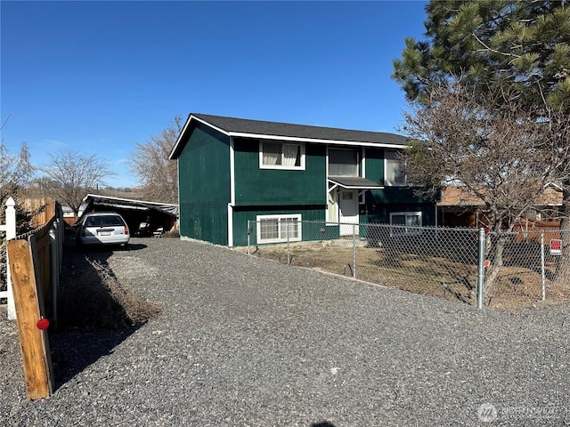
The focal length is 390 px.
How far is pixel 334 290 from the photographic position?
24.5 ft

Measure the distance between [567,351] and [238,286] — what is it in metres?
5.45

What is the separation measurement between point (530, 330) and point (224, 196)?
11664 mm

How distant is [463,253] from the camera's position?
13031 millimetres

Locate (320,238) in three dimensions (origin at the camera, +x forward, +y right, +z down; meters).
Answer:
(16.28, 1.47, 1.06)

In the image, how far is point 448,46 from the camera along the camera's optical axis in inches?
367

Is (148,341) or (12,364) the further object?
(148,341)

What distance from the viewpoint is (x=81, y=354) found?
13.9ft

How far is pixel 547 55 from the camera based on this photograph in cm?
783

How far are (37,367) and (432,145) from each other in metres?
7.76

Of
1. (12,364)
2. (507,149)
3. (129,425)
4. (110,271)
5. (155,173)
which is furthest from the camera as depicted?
(155,173)

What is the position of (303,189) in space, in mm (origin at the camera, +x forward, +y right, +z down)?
(15758, 739, -955)

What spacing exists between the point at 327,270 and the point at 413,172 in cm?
354

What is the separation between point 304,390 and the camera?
11.4ft

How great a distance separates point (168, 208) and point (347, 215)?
413 inches

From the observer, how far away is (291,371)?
387 cm

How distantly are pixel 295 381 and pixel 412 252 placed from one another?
11.4 meters

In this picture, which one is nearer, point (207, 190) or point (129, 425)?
point (129, 425)

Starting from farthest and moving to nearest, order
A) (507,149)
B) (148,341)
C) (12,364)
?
(507,149) > (148,341) > (12,364)

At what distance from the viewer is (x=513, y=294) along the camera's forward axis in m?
7.28

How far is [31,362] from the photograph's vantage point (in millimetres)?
3268

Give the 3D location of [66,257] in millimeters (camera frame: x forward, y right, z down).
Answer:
(12469, -7003, 1412)
